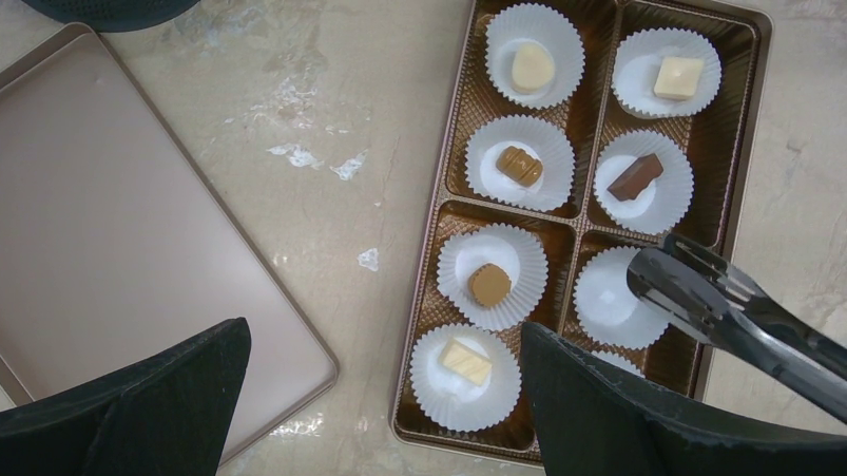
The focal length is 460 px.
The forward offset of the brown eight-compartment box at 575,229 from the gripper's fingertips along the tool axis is 13 cm.
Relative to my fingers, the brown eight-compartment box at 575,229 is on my right.
